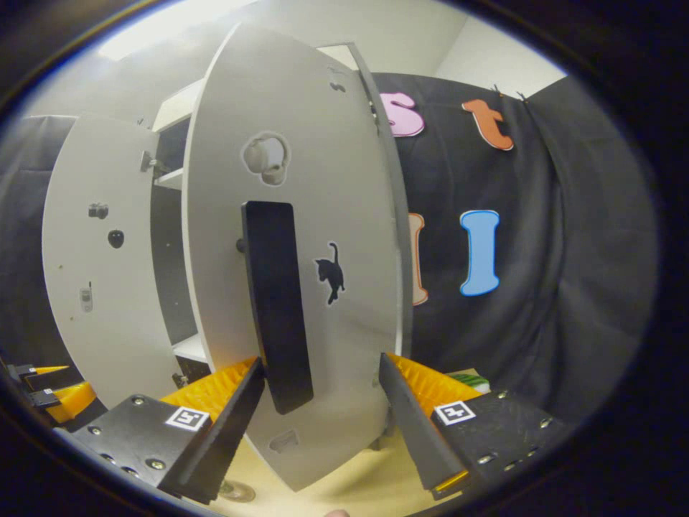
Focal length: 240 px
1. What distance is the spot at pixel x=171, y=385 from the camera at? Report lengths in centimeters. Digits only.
31.7
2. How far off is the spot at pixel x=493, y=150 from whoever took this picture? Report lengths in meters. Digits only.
0.528
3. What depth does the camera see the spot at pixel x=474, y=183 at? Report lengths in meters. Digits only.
0.550
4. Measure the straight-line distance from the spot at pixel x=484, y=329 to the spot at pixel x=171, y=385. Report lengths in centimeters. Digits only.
83.8
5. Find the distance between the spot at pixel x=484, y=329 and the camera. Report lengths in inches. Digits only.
22.3
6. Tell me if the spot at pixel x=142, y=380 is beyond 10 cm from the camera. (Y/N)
Y
